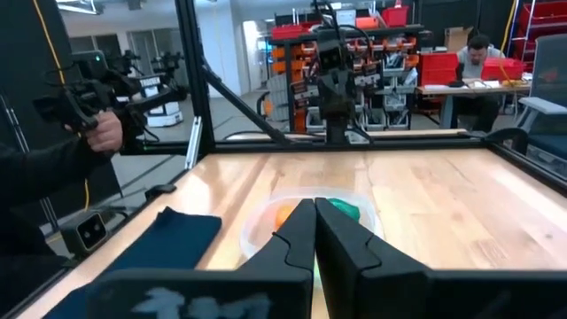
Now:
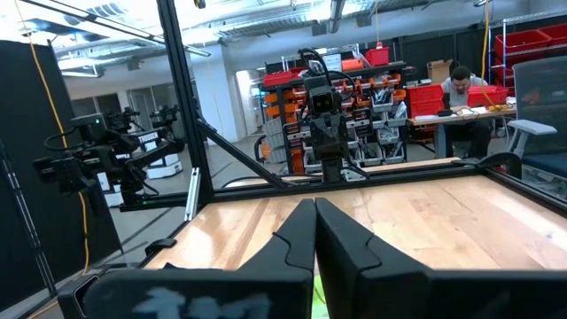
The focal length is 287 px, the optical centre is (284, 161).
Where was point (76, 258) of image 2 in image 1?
[77, 199]
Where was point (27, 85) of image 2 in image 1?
[20, 15]
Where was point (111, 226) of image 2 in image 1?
[110, 169]
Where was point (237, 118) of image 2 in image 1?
[241, 71]
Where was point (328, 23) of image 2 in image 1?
out of view
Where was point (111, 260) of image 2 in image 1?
[110, 202]
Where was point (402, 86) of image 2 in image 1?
[416, 51]
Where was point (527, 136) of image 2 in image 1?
[536, 115]
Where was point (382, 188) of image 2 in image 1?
[384, 153]
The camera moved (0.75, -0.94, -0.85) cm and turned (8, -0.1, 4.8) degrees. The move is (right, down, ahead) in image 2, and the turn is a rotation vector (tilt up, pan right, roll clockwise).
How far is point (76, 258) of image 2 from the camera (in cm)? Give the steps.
In image 1: (77, 199)
Lens distortion: small
With the camera's turn undone = (77, 199) rotated by (-8, 0.1, -4.8) degrees = (77, 259)
Parallax in x = 77 - 76 = 1 px, too small to triangulate
Depth ≈ 217.7 cm
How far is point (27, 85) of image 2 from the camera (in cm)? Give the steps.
In image 1: (20, 15)
Lens distortion: small
With the camera's turn undone = (20, 15) rotated by (-8, 0.1, -4.8) degrees = (26, 83)
Parallax in y = 83 - 85 = -2 px, too small to triangulate
Depth ≈ 202.8 cm
